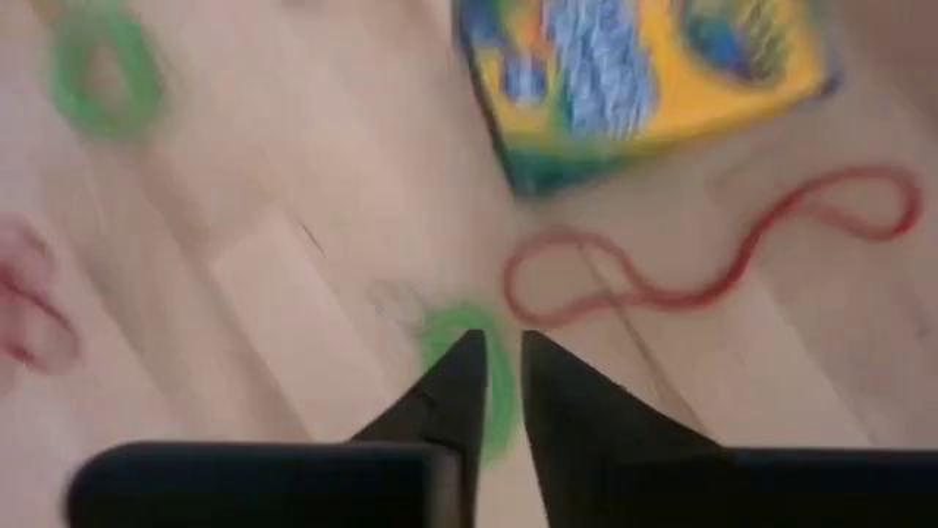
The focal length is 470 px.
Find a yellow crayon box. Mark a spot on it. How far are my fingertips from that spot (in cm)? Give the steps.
Where the fingertips would meet: at (511, 346), depth ≈ 10.9 cm
Yellow crayon box: at (613, 78), depth ≈ 14.8 cm
Forward = object depth - fingertip depth = 14.8 - 10.9 = 3.9 cm
Right of the fingertips ≈ 3.6 cm
Down from the fingertips ≈ -7.7 cm
Total distance = √(forward² + right² + down²) = √(3.9² + 3.6² + (-7.7)²) = 9.4 cm
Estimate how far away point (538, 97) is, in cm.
15.1
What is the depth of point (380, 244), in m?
0.186
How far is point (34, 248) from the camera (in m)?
0.208
